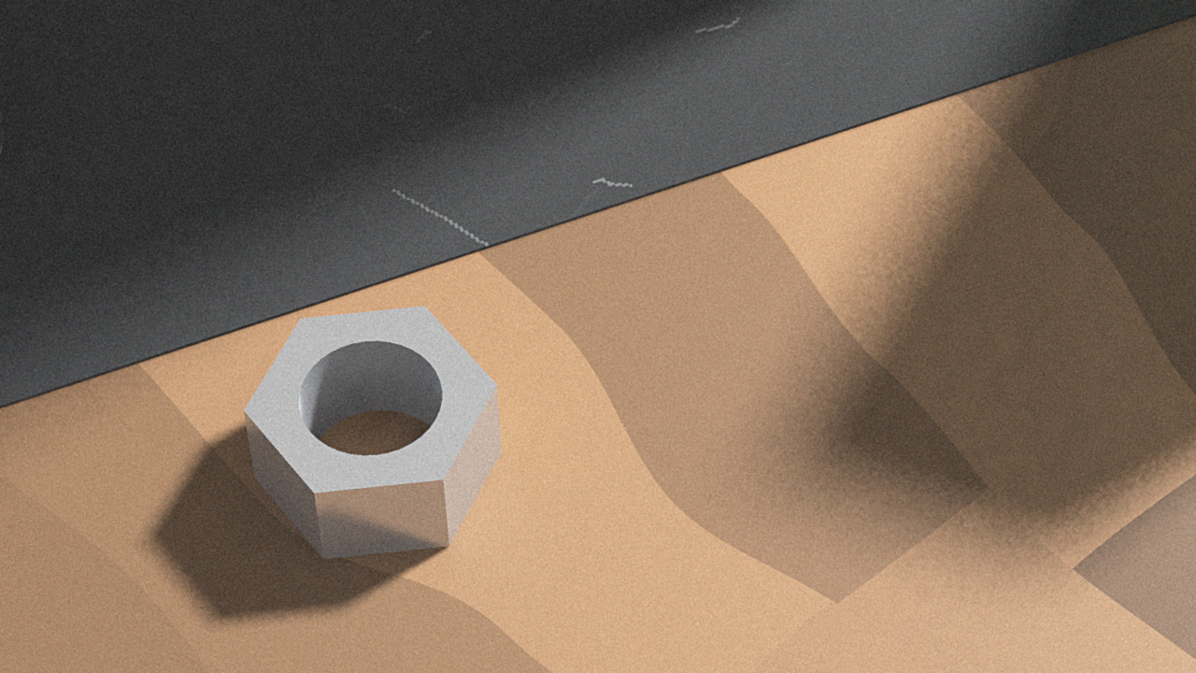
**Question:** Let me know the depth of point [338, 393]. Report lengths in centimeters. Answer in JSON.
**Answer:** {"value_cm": 50.4}

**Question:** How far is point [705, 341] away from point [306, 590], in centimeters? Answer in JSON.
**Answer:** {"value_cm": 7.4}

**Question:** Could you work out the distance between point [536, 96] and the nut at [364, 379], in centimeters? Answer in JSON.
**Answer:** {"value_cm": 6.8}

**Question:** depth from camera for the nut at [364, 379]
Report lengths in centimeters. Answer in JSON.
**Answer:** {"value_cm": 50.4}

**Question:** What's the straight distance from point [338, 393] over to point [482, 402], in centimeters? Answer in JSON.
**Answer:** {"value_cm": 2.6}

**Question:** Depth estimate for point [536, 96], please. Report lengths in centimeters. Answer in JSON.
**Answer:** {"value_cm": 54.9}

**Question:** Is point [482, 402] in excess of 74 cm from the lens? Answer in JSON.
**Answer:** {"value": false}

